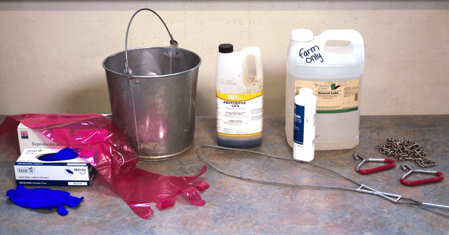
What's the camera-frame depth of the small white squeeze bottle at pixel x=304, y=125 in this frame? roughly 67.5 inches
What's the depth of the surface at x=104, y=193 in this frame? roughly 64.5 inches
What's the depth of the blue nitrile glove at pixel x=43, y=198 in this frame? roughly 62.4 inches
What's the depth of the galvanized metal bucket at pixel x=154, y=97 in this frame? roughly 66.8 inches
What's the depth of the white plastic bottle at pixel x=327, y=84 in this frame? roughly 68.6 inches
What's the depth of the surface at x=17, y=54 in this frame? roughly 85.5 inches
